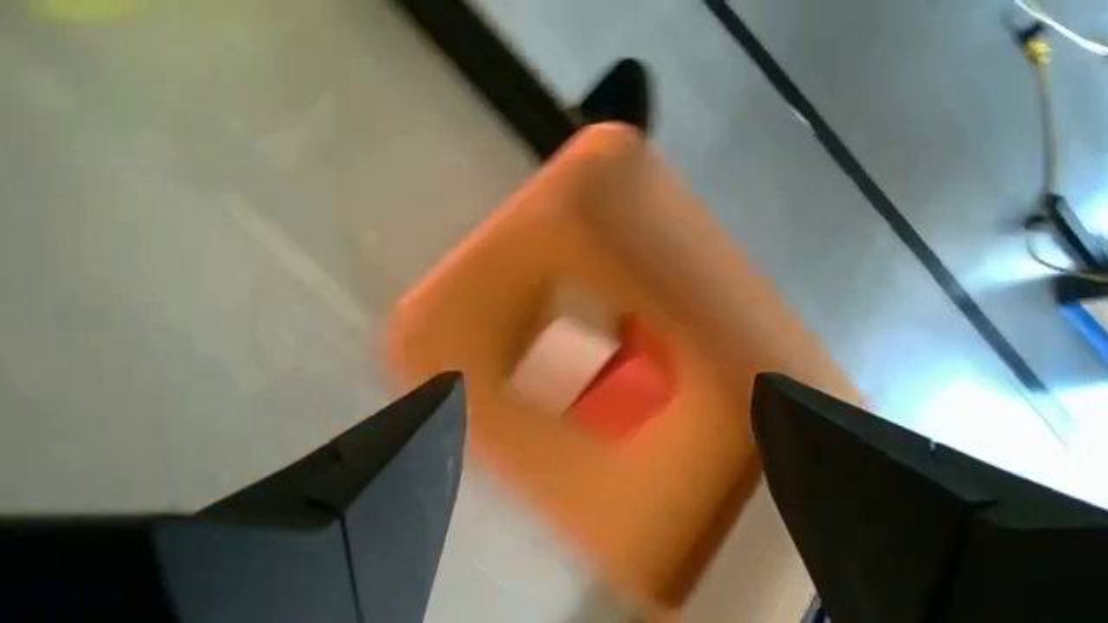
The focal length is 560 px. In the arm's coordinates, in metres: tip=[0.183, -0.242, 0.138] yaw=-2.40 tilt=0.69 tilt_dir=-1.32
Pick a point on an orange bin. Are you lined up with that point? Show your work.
Orange bin: pixel (582, 488)
Spot straight below the gripper: (454, 426)
Offset right in the picture: about 0.058 m
Offset up in the picture: about -0.026 m
Picture right, in the arm's axes = (cos(yaw), sin(yaw)) = (cos(-2.40), sin(-2.40)) = (-0.737, -0.675)
Picture up, in the arm's axes = (-sin(yaw), cos(yaw)) = (0.675, -0.737)
Move = offset right * picture right + offset up * picture up = 0.058 * (-0.737, -0.675) + (-0.026) * (0.675, -0.737) = (-0.060, -0.020) m
New position = tip + move = (0.183, -0.242) + (-0.060, -0.020) = (0.123, -0.262) m
Length of the move = sqrt((-0.060)^2 + (-0.020)^2) = 0.063 m
Lined up (within 0.02 m)? 0.063 >= 0.02, so no
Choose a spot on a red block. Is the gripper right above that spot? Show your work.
Red block: pixel (618, 388)
Spot straight below the gripper: (454, 426)
Offset right in the picture: about 0.069 m
Offset up in the picture: about 0.017 m
Picture right, in the arm's axes = (cos(yaw), sin(yaw)) = (cos(-2.40), sin(-2.40)) = (-0.737, -0.675)
Picture up, in the arm's axes = (-sin(yaw), cos(yaw)) = (0.675, -0.737)
Move = offset right * picture right + offset up * picture up = 0.069 * (-0.737, -0.675) + 0.017 * (0.675, -0.737) = (-0.039, -0.059) m
New position = tip + move = (0.183, -0.242) + (-0.039, -0.059) = (0.144, -0.301) m
Length of the move = sqrt((-0.039)^2 + (-0.059)^2) = 0.071 m
Lined up (within 0.02 m)? 0.071 >= 0.02, so no
